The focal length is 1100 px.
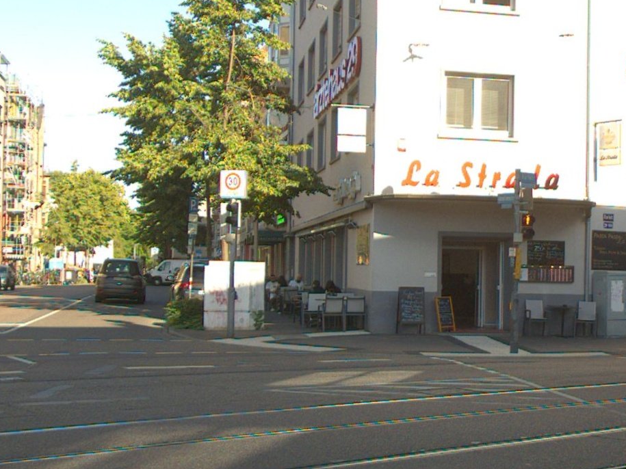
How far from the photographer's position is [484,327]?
29686mm

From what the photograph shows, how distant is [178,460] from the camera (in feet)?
28.0

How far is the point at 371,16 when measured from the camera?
28439 mm

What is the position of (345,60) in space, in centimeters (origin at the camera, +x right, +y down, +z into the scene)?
(95, -487, 3268)

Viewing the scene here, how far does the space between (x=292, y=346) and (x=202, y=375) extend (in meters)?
7.63

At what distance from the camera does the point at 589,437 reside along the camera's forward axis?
996 cm

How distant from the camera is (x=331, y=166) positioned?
35.2 metres

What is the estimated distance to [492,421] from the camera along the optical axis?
10930mm

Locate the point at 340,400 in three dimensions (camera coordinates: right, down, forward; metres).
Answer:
(0.32, 1.85, 12.98)

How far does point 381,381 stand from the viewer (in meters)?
15.1

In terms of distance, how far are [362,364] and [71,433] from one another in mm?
8974

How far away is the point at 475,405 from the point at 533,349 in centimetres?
1168

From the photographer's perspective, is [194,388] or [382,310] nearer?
[194,388]

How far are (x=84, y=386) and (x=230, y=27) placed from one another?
18.6 m

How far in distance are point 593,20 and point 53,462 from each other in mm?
22800

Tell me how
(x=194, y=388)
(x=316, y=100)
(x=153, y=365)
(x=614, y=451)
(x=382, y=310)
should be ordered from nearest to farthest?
(x=614, y=451) < (x=194, y=388) < (x=153, y=365) < (x=382, y=310) < (x=316, y=100)

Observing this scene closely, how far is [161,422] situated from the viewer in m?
10.8

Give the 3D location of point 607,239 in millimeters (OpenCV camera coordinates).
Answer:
(7740, 126, 28511)

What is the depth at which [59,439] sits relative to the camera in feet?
31.8

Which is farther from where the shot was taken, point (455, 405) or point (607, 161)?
point (607, 161)

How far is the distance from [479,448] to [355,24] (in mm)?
23626

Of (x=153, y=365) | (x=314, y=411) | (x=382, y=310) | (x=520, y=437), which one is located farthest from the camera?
(x=382, y=310)

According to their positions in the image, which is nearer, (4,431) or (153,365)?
(4,431)
